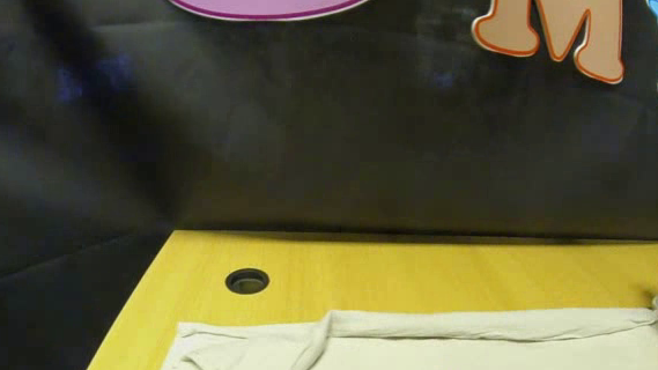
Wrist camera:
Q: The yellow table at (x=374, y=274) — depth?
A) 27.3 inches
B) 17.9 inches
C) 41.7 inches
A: B)
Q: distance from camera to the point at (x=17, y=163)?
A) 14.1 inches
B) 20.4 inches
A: A)
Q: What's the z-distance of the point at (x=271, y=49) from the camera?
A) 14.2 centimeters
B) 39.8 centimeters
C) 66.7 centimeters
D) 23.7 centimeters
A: B)
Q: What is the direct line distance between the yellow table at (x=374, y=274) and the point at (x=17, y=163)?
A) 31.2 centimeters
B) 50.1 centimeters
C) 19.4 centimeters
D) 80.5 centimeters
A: B)
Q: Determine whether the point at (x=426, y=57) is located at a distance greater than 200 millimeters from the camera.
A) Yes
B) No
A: A)
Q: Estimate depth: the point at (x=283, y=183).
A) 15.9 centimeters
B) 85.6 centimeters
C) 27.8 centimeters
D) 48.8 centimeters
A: D)
